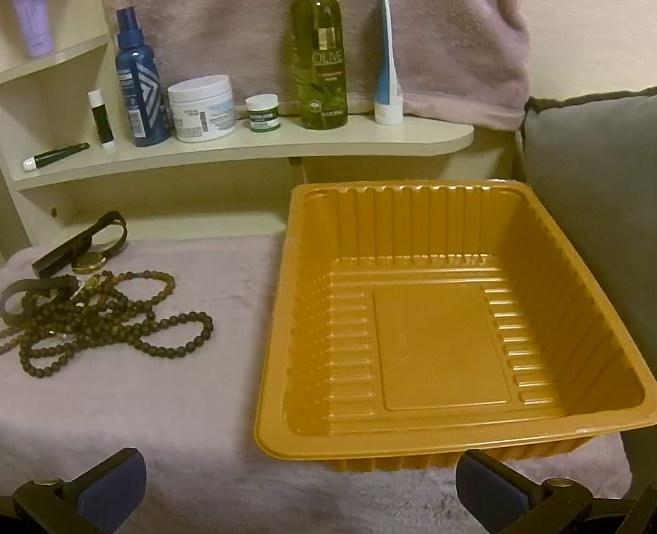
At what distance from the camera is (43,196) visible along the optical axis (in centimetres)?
50.3

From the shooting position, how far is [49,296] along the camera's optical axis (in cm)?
38.3

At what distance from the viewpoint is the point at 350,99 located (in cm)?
45.7

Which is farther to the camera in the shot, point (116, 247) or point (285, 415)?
point (116, 247)

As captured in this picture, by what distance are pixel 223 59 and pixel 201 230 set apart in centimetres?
18.2

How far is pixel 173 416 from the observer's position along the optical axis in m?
0.287

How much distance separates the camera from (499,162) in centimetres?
48.8

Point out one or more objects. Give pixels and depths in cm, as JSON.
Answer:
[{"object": "white-and-blue tube", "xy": [387, 64], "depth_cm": 40.3}, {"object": "white jar", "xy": [202, 108], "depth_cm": 42.0}, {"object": "blue spray bottle", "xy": [140, 83], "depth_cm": 41.6}, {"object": "cream wooden shelf", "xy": [239, 153], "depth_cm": 42.2}, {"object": "green olive-oil spray bottle", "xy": [320, 44], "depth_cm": 39.3}, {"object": "shallow rectangular tray", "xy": [456, 332], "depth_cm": 33.9}]

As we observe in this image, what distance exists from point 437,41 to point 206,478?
0.418 m

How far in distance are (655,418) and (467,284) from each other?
0.683ft

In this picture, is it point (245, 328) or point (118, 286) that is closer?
point (245, 328)

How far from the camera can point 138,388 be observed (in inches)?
12.13

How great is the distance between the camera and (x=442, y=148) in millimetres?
405

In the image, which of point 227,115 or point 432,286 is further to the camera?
point 227,115

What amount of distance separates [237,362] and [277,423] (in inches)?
4.94

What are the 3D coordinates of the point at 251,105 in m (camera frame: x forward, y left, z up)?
(0.436, 0.071, 0.155)

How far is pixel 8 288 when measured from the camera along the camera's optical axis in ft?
1.226

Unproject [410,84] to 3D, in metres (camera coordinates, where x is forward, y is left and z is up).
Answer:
(0.444, -0.081, 0.181)
